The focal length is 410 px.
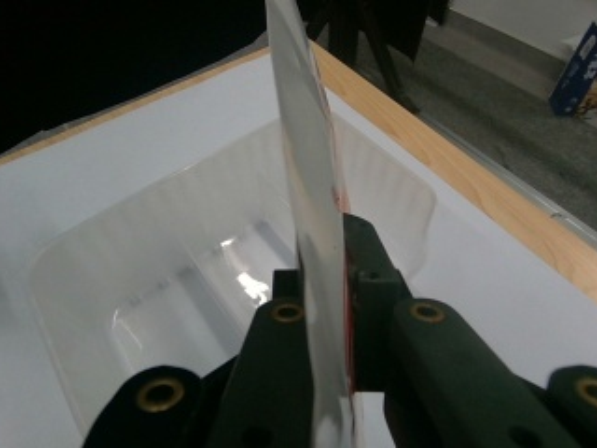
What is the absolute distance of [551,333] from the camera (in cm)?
29.7

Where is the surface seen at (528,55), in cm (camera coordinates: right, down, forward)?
(84.7, -62.1, 148.5)

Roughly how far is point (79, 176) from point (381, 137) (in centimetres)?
31.4

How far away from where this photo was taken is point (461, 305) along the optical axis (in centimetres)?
31.1

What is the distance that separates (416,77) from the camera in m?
1.527

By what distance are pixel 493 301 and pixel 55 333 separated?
11.84 inches

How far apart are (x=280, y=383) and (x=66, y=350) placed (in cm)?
22.0

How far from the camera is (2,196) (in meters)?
0.389

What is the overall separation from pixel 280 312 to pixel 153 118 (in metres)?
0.429

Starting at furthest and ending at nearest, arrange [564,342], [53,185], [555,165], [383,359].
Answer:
[555,165], [53,185], [564,342], [383,359]

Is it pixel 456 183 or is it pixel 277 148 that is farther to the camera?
pixel 456 183

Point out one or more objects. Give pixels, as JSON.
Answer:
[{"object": "packet", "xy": [308, 178]}]

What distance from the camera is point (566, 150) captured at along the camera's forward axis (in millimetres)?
1283

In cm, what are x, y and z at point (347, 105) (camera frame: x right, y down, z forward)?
(5.7, -13.7, 46.8)

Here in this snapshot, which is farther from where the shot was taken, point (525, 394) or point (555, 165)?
point (555, 165)

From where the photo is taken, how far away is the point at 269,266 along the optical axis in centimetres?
33.7

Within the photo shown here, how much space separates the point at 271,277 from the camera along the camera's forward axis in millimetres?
331

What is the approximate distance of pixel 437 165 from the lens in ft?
1.389
